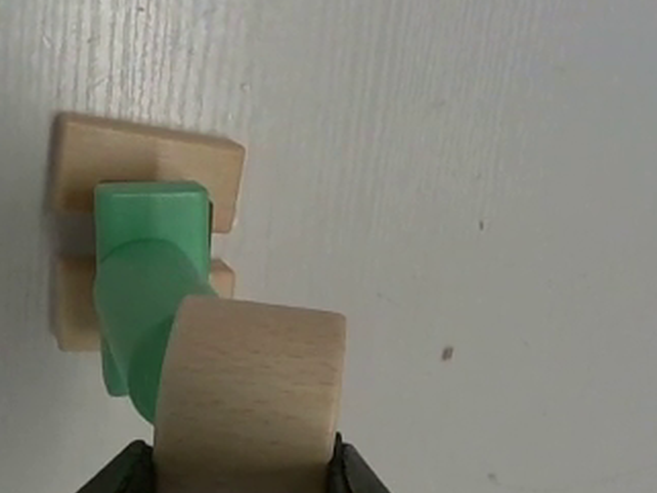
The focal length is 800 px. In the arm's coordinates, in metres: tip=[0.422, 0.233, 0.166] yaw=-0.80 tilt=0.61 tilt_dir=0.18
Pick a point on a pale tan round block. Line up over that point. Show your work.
Pale tan round block: pixel (246, 414)
Where the gripper would land: (243, 457)
Error right in the picture ≈ -0.002 m
Error up in the picture ≈ 0.013 m
Picture right, in the arm's axes = (cos(yaw), sin(yaw)) = (cos(-0.80), sin(-0.80)) = (0.697, -0.717)
Picture up, in the arm's axes = (-sin(yaw), cos(yaw)) = (0.717, 0.697)
Move = error right * picture right + error up * picture up = -0.002 * (0.697, -0.717) + 0.013 * (0.717, 0.697) = (0.008, 0.010) m
Goal = tip + move = (0.422, 0.233) + (0.008, 0.010) = (0.430, 0.243) m
Distance to move = sqrt(0.008^2 + 0.010^2) = 0.013 m
Lined up to begin with (within 0.02 m)? 0.013 < 0.02, so yes
